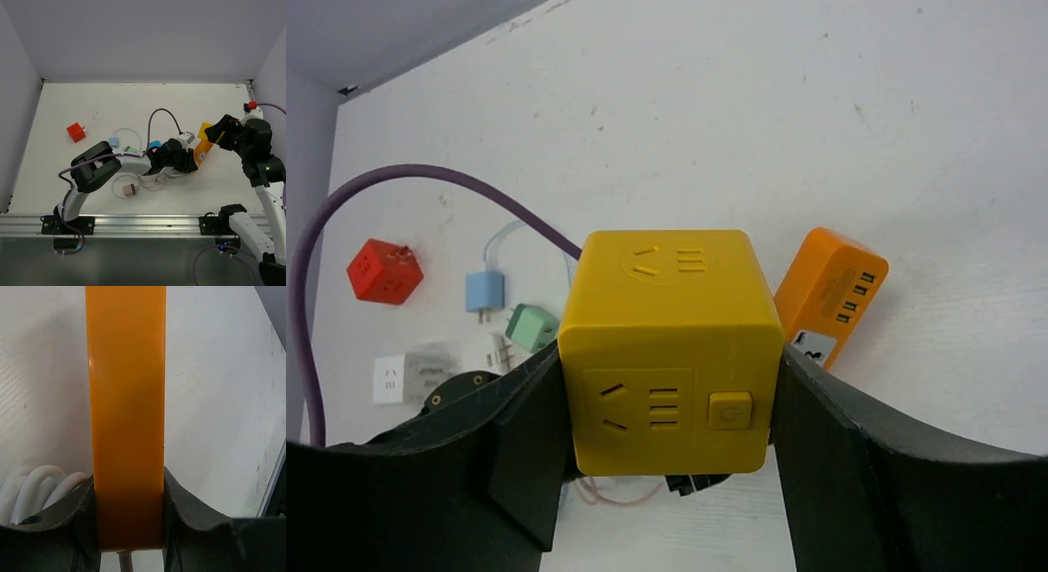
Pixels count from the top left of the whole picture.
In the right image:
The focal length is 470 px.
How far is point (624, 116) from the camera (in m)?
0.509
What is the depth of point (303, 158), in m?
0.787
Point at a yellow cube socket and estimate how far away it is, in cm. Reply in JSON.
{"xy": [667, 347], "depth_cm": 11.7}
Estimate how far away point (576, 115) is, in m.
0.542
